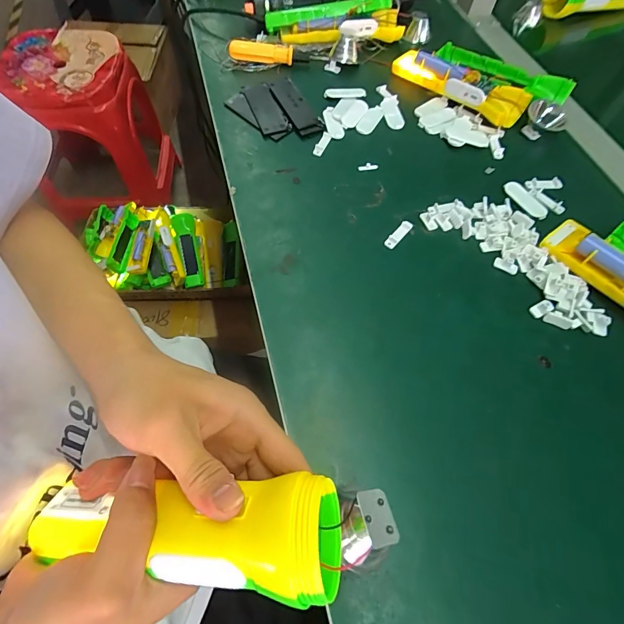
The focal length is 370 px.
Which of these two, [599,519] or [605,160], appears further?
[605,160]

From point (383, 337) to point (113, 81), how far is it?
3.396 ft

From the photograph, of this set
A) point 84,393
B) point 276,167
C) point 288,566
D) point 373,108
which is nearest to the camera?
point 288,566

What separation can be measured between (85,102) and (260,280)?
35.71 inches

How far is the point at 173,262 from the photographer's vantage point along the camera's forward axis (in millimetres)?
763

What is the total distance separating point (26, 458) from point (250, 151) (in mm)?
342

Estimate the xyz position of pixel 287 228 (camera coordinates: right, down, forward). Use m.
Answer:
(-0.025, -0.081, 0.353)

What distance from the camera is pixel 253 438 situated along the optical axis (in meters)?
0.205

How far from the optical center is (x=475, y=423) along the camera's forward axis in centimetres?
29.1

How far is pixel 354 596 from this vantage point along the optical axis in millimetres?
238

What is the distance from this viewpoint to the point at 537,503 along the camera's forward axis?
0.886ft

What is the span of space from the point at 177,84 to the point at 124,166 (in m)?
0.650

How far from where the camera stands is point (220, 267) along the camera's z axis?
828 mm

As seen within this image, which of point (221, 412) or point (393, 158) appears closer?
point (221, 412)

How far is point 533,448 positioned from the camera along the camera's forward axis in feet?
0.942

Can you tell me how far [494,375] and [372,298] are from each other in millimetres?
112

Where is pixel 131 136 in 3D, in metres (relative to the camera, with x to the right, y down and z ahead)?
(-0.522, -0.509, 1.004)

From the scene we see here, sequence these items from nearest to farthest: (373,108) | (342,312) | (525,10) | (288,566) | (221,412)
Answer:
1. (288,566)
2. (221,412)
3. (342,312)
4. (373,108)
5. (525,10)

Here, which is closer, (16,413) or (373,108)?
(16,413)

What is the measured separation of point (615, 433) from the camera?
291mm

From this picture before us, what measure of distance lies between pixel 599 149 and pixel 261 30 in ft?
1.515

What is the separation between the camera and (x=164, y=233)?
0.772 meters

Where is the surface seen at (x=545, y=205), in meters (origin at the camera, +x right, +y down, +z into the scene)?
(0.234, -0.109, 0.385)
